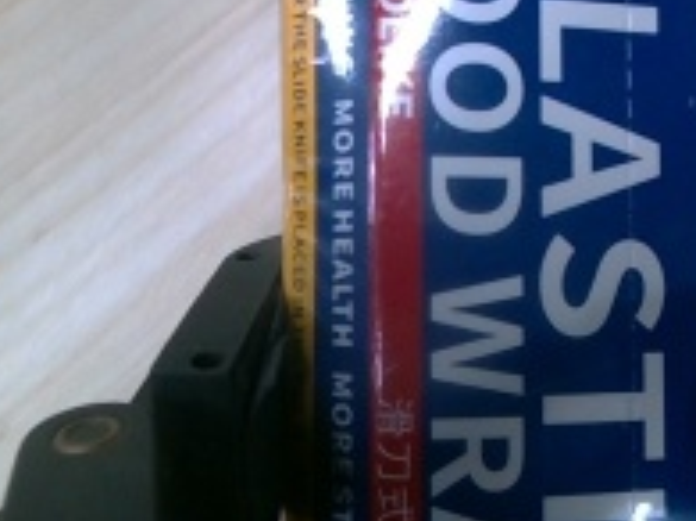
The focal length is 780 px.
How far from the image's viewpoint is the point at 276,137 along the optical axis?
14.4cm

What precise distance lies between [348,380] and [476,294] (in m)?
0.017

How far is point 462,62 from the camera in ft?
0.283

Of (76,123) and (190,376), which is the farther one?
(76,123)

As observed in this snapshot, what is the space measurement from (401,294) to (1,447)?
0.096 metres

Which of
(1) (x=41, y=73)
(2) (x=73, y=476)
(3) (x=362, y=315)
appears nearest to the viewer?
(2) (x=73, y=476)

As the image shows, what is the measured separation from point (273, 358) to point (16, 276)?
7.9cm

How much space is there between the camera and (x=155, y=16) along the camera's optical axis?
5.59 inches

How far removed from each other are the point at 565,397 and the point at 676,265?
0.065 feet

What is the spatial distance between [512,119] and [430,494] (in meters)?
0.042

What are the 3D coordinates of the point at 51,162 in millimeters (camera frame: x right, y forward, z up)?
(-53, 143, 18)

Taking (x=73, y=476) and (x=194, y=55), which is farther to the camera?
(x=194, y=55)

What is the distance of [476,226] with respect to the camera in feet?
0.280

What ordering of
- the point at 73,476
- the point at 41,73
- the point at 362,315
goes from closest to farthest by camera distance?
the point at 73,476
the point at 362,315
the point at 41,73

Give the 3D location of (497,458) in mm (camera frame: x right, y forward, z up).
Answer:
(16, 84, -22)

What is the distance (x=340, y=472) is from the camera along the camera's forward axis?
3.34 inches

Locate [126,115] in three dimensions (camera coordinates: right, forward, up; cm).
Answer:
(-3.9, 14.3, 2.6)

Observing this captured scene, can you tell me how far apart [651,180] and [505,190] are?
0.017 m

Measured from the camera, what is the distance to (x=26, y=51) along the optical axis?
0.142 metres

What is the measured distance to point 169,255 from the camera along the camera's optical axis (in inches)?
5.69

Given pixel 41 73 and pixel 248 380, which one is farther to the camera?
pixel 41 73

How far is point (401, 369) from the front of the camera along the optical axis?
8.4 cm

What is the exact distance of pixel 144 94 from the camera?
14.3cm
